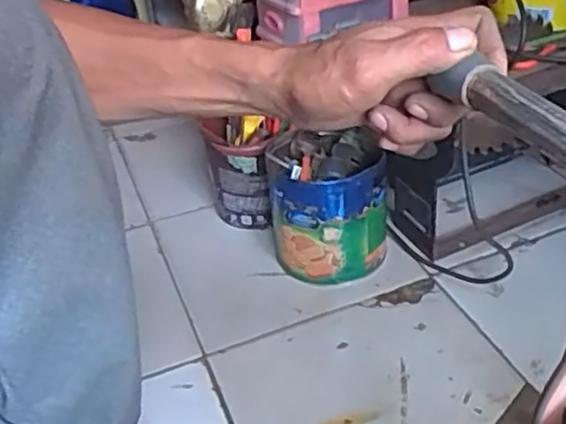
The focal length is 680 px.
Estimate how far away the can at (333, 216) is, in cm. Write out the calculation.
Edges: (326, 132), (326, 284)
Real size ~ 19.9 cm
Size in the image = 284 - 132 = 152 px
Distance from the camera = focal length * real size / size in the image = 680 * 19.9 / 152 = 89.0 cm
